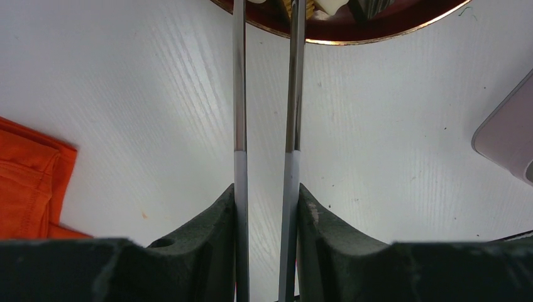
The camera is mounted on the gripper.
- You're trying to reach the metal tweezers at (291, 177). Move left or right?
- Right
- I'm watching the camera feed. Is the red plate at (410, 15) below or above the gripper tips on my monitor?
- Above
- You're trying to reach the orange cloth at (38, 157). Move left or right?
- Left
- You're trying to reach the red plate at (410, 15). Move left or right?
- Right
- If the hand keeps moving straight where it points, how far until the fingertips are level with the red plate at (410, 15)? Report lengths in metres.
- ~0.117 metres
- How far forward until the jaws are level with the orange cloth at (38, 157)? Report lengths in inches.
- ~1.9 inches
